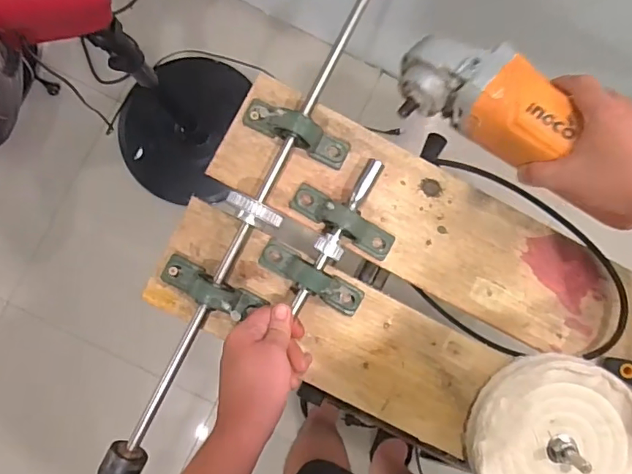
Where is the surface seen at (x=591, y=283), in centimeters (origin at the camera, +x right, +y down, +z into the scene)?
(32.1, 5.4, 58.7)

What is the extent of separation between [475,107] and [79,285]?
122.5 cm

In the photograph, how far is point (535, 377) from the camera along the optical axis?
531 millimetres

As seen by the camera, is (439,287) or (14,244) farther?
(14,244)

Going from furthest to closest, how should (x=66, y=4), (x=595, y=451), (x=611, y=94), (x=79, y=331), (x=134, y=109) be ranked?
(x=79, y=331), (x=134, y=109), (x=66, y=4), (x=595, y=451), (x=611, y=94)

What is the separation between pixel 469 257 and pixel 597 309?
0.158 m

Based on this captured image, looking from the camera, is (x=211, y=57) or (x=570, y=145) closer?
(x=570, y=145)

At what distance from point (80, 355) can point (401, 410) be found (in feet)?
3.803

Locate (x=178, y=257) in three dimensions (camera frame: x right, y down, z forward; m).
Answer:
(-0.154, 0.023, 0.565)

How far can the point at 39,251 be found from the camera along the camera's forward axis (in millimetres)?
1343

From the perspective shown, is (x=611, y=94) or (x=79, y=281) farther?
(x=79, y=281)

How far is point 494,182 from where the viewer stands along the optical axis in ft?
1.950

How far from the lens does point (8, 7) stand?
599 millimetres

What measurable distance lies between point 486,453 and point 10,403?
4.422 ft

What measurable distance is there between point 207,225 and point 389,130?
86.3 cm

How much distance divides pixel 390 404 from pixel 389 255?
0.561 ft

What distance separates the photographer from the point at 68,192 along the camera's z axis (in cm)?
132.9

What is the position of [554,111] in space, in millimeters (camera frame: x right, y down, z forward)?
(229, -120, 483)

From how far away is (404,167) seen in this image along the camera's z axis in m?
0.588

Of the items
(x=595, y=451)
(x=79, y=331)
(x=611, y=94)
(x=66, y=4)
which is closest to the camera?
(x=611, y=94)

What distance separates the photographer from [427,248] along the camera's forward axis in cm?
58.3

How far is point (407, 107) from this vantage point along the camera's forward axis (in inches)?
21.54

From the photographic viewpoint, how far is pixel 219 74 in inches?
52.74
